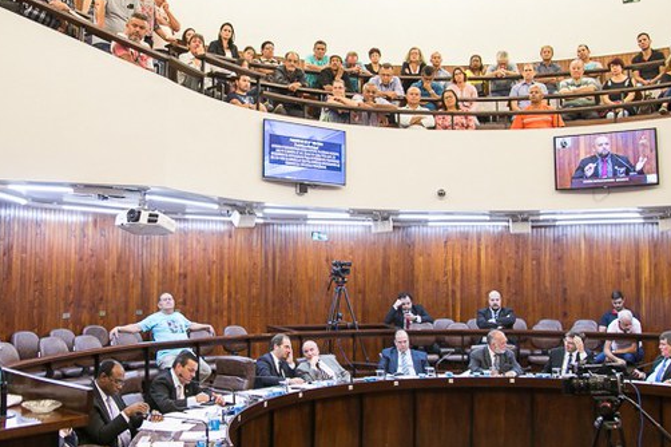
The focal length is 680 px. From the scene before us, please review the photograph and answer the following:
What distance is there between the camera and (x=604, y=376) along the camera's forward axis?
15.9 ft

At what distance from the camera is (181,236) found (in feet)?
35.4

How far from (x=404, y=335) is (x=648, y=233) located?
572 centimetres

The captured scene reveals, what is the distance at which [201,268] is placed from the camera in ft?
36.0

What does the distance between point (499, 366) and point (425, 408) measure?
4.15 feet

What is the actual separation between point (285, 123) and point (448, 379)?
4078mm

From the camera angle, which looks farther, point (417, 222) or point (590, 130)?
point (417, 222)

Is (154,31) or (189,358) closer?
(189,358)

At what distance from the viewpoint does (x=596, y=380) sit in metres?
4.80

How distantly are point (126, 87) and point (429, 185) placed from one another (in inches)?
203

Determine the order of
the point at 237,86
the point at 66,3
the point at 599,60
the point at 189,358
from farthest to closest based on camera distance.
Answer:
1. the point at 599,60
2. the point at 237,86
3. the point at 66,3
4. the point at 189,358

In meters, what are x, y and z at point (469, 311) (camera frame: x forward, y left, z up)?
(12.35, -2.37, -1.55)

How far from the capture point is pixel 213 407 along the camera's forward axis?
538 centimetres

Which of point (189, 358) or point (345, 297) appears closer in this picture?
point (189, 358)

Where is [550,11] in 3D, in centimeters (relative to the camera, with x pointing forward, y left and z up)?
(1361, -423, 420)

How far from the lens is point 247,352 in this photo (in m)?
9.66

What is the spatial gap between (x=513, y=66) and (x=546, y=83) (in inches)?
70.6

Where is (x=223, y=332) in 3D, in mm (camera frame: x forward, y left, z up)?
(10865, 1788, -1736)

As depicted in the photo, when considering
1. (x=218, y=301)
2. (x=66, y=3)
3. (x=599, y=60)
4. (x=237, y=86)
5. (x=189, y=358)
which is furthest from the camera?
(x=599, y=60)

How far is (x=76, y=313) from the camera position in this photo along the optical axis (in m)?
9.34

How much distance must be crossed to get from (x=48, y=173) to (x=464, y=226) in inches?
318

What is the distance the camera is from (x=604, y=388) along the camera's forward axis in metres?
4.79

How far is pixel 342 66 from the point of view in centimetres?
1106
